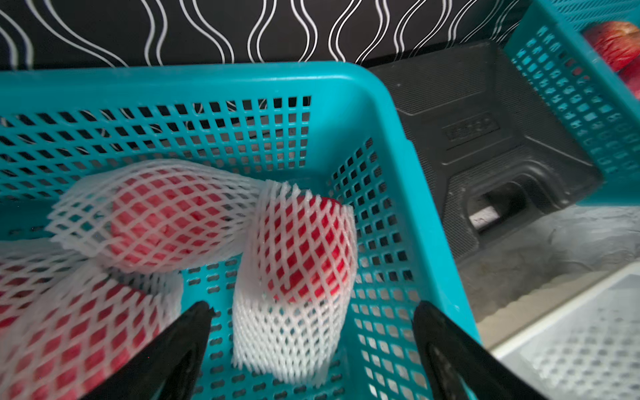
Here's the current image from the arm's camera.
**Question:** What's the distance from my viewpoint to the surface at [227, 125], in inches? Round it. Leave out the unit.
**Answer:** 7

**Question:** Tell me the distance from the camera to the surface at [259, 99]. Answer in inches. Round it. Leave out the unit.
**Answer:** 6

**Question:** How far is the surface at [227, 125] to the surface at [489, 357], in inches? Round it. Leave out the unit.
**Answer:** 7

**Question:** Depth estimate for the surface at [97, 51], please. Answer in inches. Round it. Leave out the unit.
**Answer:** 6

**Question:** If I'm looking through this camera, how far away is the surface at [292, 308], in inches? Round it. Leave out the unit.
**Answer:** 5

